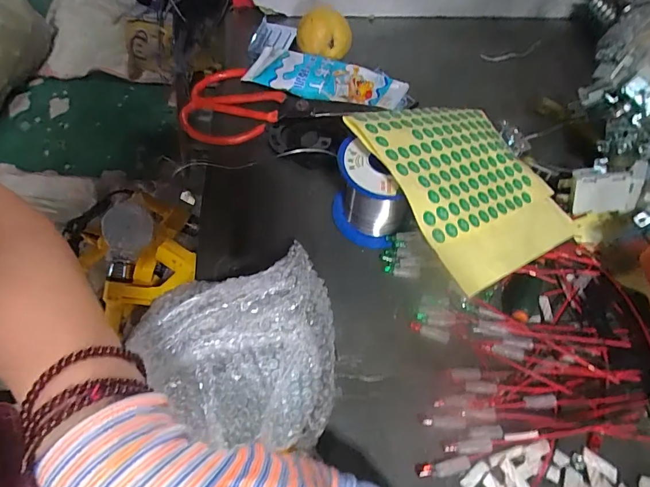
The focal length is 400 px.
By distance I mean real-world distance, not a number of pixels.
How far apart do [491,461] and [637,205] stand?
229 millimetres

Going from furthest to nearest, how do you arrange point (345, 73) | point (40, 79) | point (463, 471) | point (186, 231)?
1. point (40, 79)
2. point (186, 231)
3. point (345, 73)
4. point (463, 471)

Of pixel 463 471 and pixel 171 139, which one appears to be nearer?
pixel 463 471

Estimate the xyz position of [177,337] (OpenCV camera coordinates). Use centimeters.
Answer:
(-8.6, 5.5, 23.7)

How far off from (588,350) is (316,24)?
1.170 feet

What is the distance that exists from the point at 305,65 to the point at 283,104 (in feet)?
0.146

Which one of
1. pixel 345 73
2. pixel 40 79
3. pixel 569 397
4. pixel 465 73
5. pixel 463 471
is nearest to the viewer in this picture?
pixel 463 471

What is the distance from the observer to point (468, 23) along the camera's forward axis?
0.499 m

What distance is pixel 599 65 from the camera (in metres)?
0.388

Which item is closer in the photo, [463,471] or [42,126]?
[463,471]

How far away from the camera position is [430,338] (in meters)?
0.275

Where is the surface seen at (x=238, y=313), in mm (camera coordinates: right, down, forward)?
(-52, 42, 244)

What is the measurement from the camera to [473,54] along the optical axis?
469 millimetres

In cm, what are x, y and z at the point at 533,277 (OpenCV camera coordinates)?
(15.0, 2.5, 29.2)

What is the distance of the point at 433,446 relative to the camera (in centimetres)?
23.7

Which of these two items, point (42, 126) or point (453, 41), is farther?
point (42, 126)

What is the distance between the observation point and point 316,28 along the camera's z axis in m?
0.393

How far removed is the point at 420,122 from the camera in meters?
0.304

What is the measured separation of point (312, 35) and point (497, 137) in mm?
204

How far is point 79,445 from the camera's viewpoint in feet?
0.481

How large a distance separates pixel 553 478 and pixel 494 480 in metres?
0.036

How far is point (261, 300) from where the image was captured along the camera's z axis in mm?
245

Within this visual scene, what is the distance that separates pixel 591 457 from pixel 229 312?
23.0 cm
